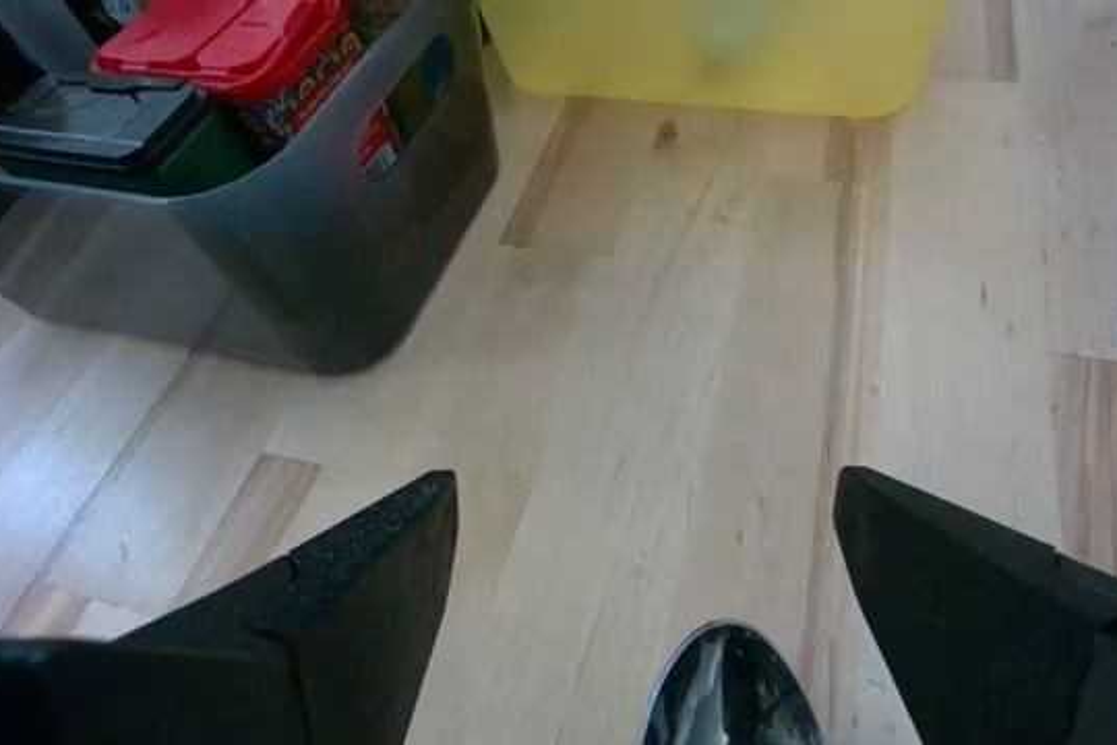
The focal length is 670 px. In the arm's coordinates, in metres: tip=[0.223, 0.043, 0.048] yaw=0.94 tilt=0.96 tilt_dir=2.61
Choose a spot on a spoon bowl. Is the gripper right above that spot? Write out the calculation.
Spoon bowl: pixel (733, 694)
Spot straight below the gripper: (669, 608)
Error right in the image: about 0.012 m
Error up in the image: about -0.023 m
Image right, in the arm's axes = (cos(yaw), sin(yaw)) = (cos(0.94), sin(0.94)) = (0.590, 0.808)
Image up, in the arm's axes = (-sin(yaw), cos(yaw)) = (-0.808, 0.590)
Move = error right * image right + error up * image up = 0.012 * (0.590, 0.808) + (-0.023) * (-0.808, 0.590) = (0.026, -0.004) m
Target = tip + move = (0.223, 0.043) + (0.026, -0.004) = (0.249, 0.039) m
Length of the move = sqrt(0.026^2 + (-0.004)^2) = 0.026 m
Lined up (within 0.02 m)? 0.026 >= 0.02, so no
